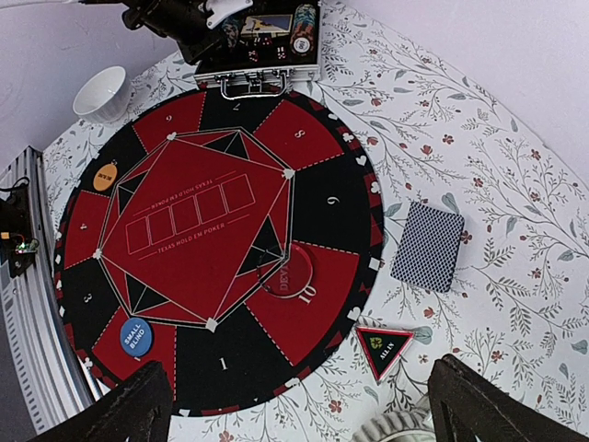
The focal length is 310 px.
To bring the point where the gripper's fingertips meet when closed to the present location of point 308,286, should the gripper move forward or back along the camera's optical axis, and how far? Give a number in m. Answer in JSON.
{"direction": "forward", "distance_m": 0.236}

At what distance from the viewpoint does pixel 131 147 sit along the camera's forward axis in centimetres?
45.1

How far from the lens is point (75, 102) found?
1.457 feet

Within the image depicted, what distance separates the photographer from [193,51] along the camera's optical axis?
39.1cm

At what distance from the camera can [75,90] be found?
52.0 cm

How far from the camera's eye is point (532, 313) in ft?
0.917

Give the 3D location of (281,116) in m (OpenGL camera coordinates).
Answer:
(-0.021, 0.146, -0.432)

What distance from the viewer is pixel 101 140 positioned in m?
0.477

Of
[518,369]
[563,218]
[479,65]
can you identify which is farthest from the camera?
[479,65]

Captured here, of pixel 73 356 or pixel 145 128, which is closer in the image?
pixel 73 356

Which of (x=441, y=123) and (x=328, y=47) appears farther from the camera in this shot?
(x=328, y=47)

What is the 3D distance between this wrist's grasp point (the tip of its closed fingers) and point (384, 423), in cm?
18.6

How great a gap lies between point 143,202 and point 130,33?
0.400 metres

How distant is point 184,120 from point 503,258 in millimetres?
489

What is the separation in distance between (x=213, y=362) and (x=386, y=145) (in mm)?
337

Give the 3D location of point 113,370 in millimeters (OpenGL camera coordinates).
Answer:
(-224, -186, -310)

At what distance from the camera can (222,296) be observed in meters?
0.336

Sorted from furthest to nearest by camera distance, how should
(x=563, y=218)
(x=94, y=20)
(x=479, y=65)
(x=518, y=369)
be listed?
(x=94, y=20), (x=479, y=65), (x=563, y=218), (x=518, y=369)

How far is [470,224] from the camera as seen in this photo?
1.095 feet

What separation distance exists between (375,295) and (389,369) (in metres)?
0.081

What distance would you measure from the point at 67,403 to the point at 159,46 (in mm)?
692

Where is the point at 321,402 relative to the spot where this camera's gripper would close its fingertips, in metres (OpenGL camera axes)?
(0.025, -0.133, -0.185)

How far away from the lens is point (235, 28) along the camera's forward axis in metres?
0.498

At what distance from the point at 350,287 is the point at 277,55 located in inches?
15.28

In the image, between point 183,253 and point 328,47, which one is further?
point 328,47

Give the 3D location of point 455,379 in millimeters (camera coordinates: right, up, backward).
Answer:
(48, -49, -78)

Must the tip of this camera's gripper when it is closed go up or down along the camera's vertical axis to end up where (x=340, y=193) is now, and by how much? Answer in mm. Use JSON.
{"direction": "up", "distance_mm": 82}
